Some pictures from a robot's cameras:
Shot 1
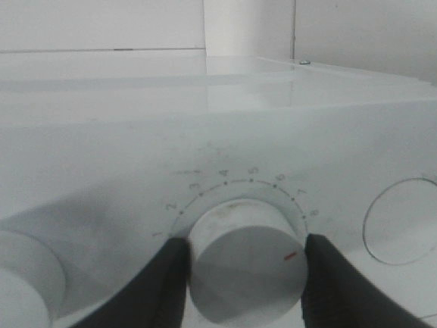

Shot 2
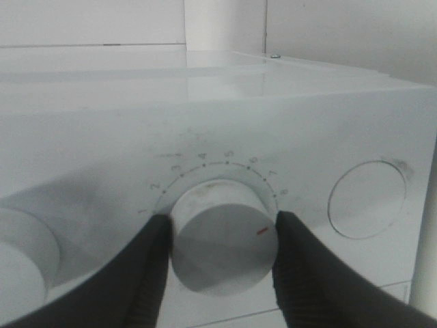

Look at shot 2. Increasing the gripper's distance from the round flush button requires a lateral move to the left.
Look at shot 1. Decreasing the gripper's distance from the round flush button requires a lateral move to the right.
